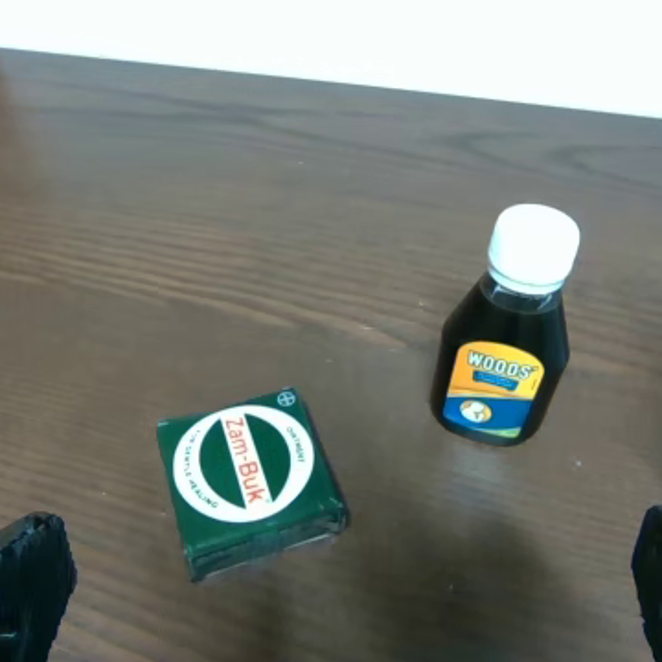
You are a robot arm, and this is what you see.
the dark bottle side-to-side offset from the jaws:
6.6 cm to the right
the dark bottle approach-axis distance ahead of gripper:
14.1 cm
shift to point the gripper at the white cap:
7.2 cm to the right, 1.0 cm up
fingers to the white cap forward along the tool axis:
13.8 cm
